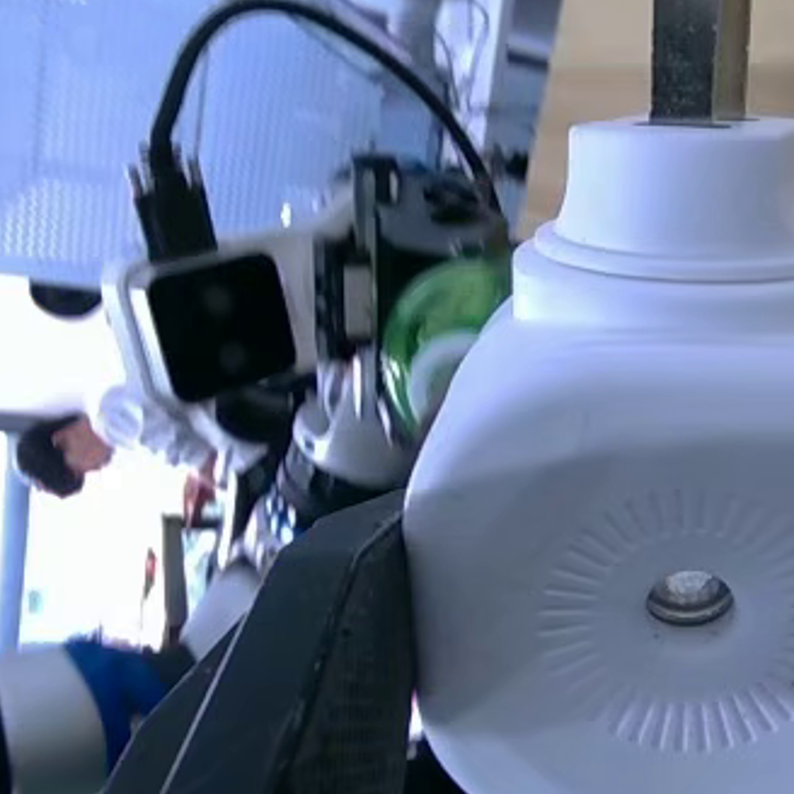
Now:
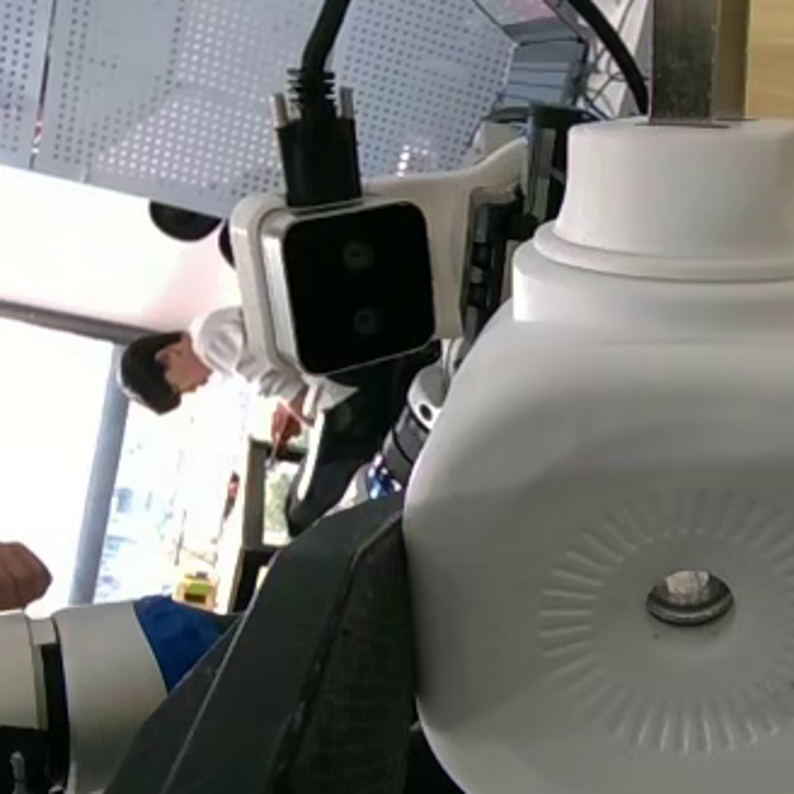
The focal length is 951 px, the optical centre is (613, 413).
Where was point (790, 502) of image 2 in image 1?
moved
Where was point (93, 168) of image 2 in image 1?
out of view
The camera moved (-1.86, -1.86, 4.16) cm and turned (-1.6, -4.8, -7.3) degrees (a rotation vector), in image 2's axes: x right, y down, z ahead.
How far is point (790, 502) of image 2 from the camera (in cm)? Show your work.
Same point in image 1: it moved, so can't triangulate
Depth by eye ≈ 8.5 cm
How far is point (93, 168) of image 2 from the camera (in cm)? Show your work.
Same point in image 1: out of view, so can't triangulate
Depth by eye ≈ 146.3 cm
